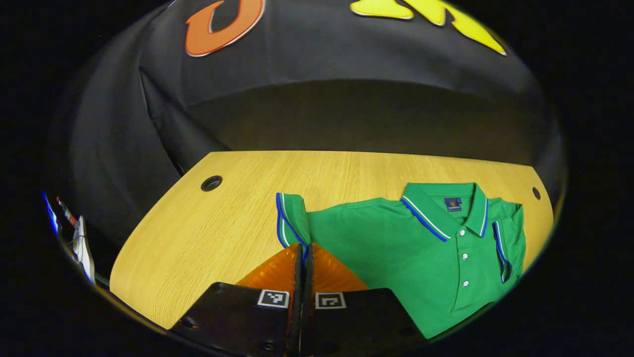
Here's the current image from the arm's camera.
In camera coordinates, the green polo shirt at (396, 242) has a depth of 153 mm.
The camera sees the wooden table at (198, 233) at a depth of 218 mm.
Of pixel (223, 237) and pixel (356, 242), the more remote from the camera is pixel (223, 237).
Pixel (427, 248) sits 137 mm from the camera.
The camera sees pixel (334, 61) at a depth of 182 mm.
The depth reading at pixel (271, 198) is 275 mm.
